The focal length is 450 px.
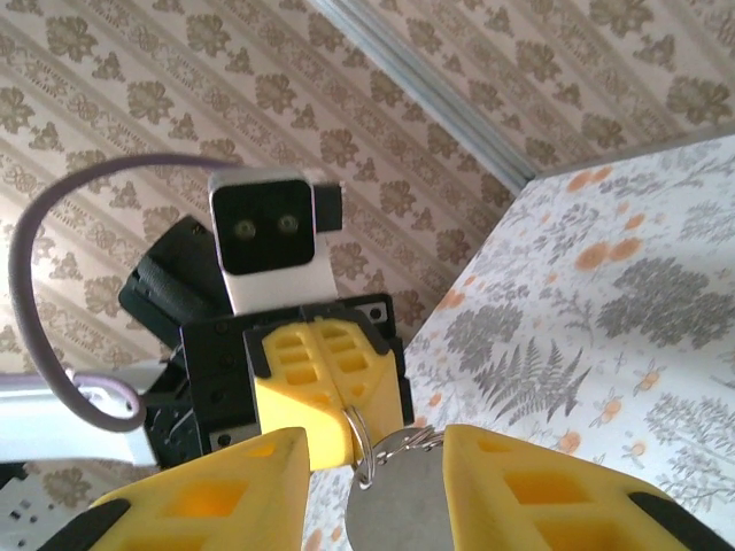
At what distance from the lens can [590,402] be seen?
1.212 feet

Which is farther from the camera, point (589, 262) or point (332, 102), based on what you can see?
point (332, 102)

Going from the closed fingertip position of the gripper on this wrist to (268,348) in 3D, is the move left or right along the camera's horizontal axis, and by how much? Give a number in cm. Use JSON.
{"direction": "left", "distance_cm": 3.9}

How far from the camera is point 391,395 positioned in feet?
0.502

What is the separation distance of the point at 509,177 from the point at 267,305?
723mm

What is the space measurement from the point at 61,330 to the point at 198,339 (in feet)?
2.140

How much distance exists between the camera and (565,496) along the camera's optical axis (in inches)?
2.74

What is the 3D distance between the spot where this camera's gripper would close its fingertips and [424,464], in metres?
0.040

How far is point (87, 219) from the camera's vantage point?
691 mm

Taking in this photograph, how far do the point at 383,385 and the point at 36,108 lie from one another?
2.544 feet

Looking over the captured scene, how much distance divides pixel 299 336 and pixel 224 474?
4.13 inches

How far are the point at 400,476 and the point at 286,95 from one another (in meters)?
0.733

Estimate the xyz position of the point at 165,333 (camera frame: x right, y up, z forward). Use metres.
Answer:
(-0.127, -0.036, 0.277)

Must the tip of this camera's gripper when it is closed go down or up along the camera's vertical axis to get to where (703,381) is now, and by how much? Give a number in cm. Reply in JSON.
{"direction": "down", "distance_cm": 3.7}

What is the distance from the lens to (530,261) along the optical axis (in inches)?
23.69

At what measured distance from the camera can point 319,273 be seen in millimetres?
213

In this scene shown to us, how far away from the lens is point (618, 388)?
0.356 m

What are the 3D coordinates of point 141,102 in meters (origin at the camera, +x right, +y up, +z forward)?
(-0.359, 0.271, 0.697)

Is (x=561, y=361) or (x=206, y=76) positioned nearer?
(x=561, y=361)

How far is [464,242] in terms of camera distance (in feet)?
2.759

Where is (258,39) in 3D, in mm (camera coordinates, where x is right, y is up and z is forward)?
(-184, 387, 731)

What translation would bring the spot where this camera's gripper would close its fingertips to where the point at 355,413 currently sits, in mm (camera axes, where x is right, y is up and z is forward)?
(-6, -5, 39)

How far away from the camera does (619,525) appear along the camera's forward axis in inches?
2.25

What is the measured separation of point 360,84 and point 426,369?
0.494m

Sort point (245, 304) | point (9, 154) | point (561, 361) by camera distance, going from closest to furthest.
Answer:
1. point (245, 304)
2. point (561, 361)
3. point (9, 154)

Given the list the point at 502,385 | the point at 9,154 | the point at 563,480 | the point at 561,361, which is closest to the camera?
the point at 563,480
